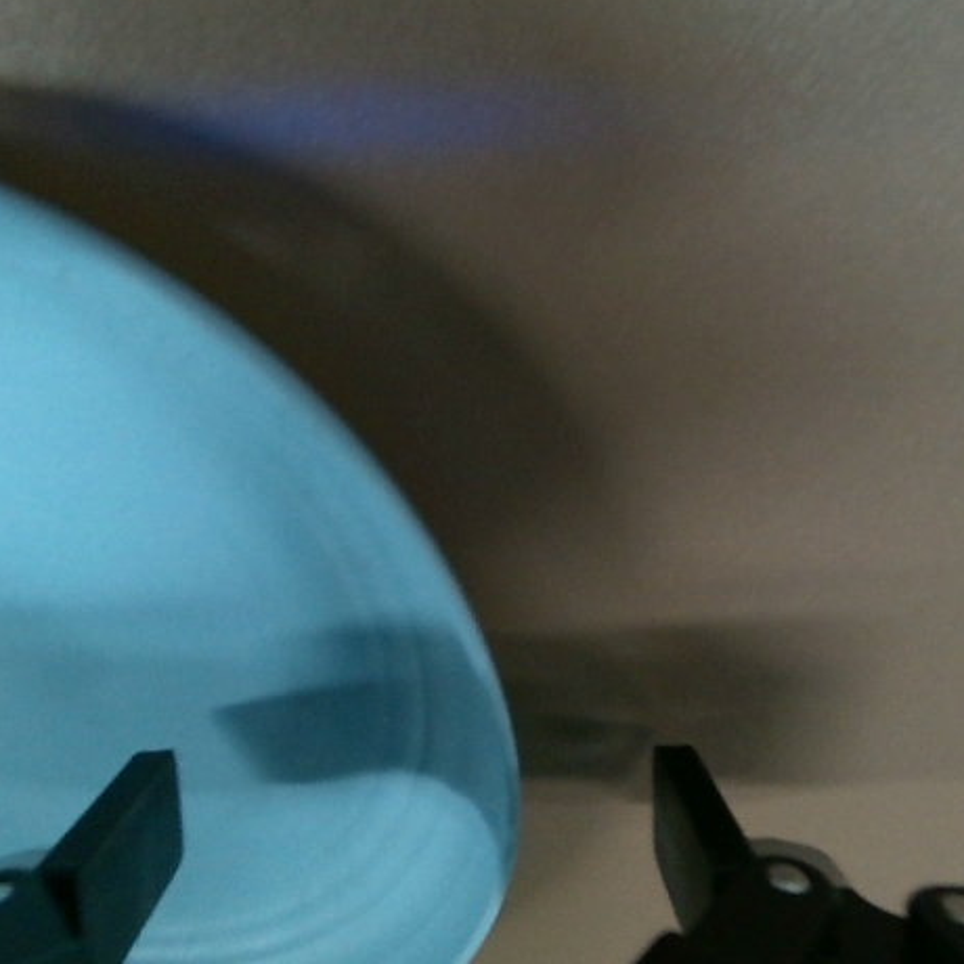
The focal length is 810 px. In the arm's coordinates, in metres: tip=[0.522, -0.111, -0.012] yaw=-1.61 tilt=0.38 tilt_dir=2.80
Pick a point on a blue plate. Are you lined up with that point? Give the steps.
Blue plate: at (93, 539)
Spot straight below the gripper: (419, 759)
Error right in the image ≈ -0.052 m
Error up in the image ≈ 0.055 m
Image right, in the arm's axes = (cos(yaw), sin(yaw)) = (cos(-1.61), sin(-1.61)) = (-0.039, -0.999)
Image up, in the arm's axes = (-sin(yaw), cos(yaw)) = (0.999, -0.039)
Move = error right * image right + error up * image up = -0.052 * (-0.039, -0.999) + 0.055 * (0.999, -0.039) = (0.057, 0.050) m
New position = tip + move = (0.522, -0.111) + (0.057, 0.050) = (0.579, -0.061) m
Length of the move = sqrt(0.057^2 + 0.050^2) = 0.076 m
Lined up (within 0.02 m)? 0.076 >= 0.02, so no
